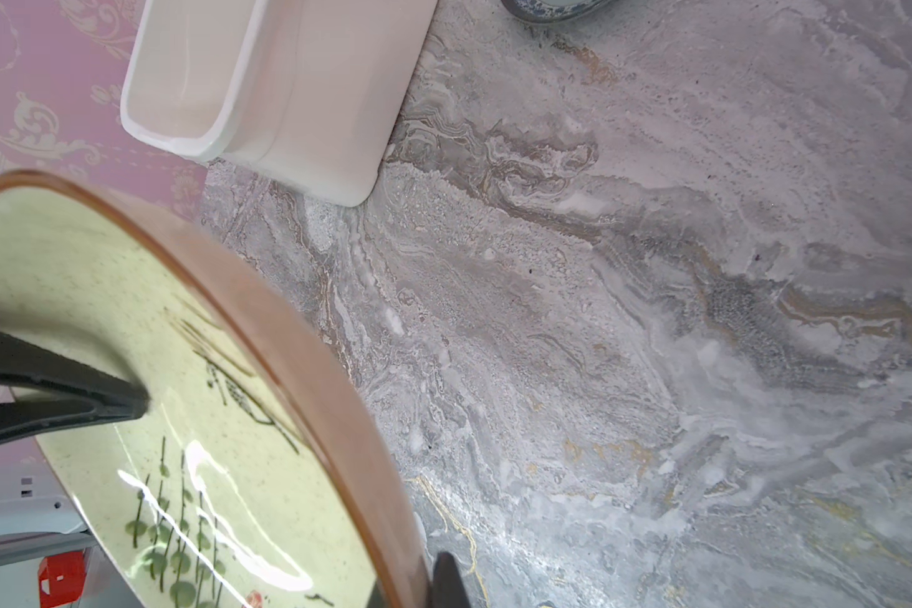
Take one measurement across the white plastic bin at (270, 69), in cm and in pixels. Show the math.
Real span ≈ 27.1 cm
Edge pixels: (144, 13), (404, 93)
Apparent span = √((404 − 144)² + (93 − 13)²) = 272 px
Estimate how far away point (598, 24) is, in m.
0.34
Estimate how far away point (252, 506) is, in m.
0.15
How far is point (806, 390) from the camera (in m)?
0.24
